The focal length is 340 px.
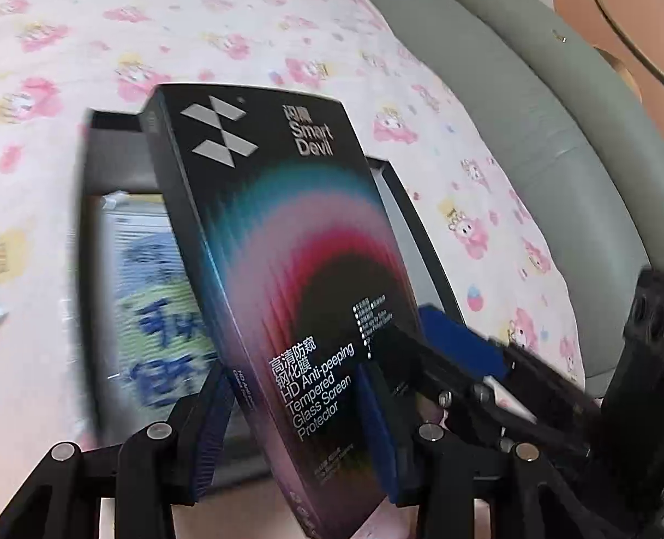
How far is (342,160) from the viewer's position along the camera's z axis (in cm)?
13.4

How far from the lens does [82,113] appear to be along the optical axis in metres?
0.246

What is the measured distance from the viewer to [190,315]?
0.210 m

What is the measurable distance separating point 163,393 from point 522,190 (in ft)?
2.420

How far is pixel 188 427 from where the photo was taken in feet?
0.244

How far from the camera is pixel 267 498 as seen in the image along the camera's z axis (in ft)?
0.711

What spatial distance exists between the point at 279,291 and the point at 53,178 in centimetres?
25.8

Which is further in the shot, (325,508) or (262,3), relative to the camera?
(262,3)

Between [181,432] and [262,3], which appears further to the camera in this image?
[262,3]

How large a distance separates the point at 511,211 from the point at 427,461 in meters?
0.614

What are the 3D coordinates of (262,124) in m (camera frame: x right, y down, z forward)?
(-0.023, -0.051, 0.108)

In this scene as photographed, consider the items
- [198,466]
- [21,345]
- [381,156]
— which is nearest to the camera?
[198,466]

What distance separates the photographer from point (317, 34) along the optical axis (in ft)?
1.840

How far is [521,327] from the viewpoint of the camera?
41.4 centimetres

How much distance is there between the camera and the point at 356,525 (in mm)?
101

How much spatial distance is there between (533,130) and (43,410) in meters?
0.903

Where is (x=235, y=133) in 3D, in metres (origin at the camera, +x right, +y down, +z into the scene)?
(-0.030, -0.045, 0.100)

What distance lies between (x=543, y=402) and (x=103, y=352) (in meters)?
0.245

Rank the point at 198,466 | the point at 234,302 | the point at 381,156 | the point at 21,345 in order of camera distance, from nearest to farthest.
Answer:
the point at 198,466 → the point at 234,302 → the point at 21,345 → the point at 381,156

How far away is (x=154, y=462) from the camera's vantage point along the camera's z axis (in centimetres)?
5.8

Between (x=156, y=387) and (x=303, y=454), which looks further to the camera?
(x=156, y=387)

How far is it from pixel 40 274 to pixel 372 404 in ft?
0.789

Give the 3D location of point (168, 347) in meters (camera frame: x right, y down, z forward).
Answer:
(-0.103, 0.050, 0.192)
